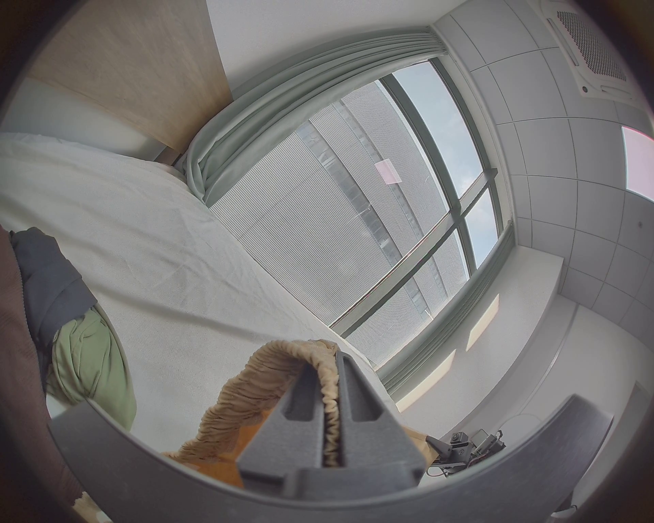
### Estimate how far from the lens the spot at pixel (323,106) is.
Approx. 0.822 metres.

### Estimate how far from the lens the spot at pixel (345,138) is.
Approx. 1.061 metres.

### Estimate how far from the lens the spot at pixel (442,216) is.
Approx. 1.546 metres.

